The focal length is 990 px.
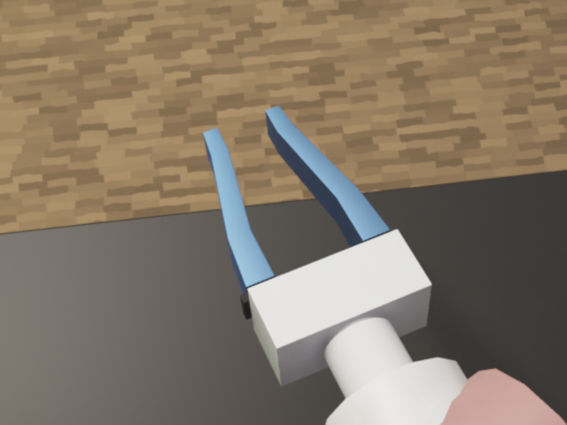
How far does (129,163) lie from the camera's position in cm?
166.8

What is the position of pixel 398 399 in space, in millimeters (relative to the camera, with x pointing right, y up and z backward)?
(55, -90, -478)

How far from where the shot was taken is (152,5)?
70.53 inches

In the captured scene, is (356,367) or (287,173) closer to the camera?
(356,367)

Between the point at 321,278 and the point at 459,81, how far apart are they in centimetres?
126.7

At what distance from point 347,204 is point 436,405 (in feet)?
0.481

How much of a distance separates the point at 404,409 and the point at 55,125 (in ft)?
4.330

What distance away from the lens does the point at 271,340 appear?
0.524m

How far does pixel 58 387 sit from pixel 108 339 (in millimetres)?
53

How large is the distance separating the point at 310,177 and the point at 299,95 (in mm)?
1136

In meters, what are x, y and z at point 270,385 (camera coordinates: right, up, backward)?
(-0.010, -0.134, -0.771)

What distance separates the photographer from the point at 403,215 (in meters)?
0.829

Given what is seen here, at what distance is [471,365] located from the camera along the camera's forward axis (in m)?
0.781

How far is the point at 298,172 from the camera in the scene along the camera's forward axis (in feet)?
2.036

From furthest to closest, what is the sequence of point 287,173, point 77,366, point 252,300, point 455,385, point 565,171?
1. point 287,173
2. point 565,171
3. point 77,366
4. point 252,300
5. point 455,385

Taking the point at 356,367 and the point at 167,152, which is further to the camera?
the point at 167,152

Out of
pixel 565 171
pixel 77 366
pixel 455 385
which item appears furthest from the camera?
pixel 565 171

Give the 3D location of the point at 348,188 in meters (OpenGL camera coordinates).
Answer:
(0.038, 0.014, -0.587)

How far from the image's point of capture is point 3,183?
5.407 ft

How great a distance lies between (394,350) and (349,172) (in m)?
1.163

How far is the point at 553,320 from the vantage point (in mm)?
797

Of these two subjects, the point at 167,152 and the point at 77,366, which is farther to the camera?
the point at 167,152

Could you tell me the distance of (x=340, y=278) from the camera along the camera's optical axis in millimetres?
539
